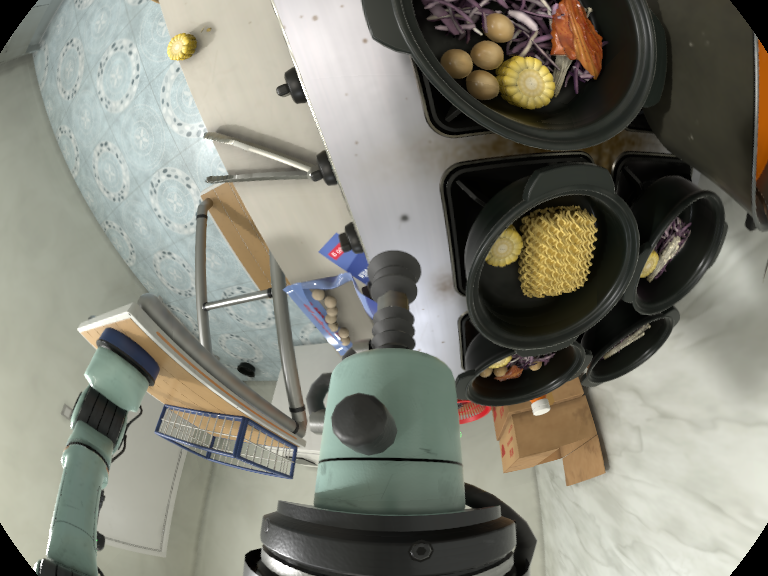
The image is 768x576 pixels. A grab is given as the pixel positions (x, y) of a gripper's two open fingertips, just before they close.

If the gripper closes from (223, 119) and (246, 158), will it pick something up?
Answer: Yes

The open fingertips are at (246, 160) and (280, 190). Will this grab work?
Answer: Yes

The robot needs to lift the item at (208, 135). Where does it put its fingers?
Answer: [[249, 185], [262, 137]]

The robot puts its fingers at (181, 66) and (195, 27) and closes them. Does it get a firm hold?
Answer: Yes

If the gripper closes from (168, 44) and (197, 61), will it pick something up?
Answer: Yes

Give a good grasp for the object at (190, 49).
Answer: [[181, 66], [190, 27]]

